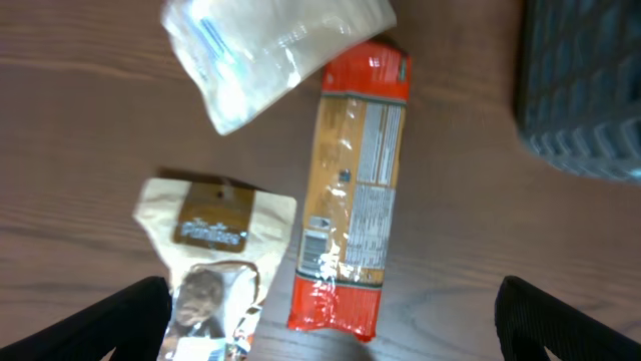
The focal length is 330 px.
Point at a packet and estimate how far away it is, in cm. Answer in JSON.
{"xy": [366, 81], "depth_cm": 30.4}
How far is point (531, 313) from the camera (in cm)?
7.7
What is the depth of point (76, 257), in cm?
36.7
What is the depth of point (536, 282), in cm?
33.3
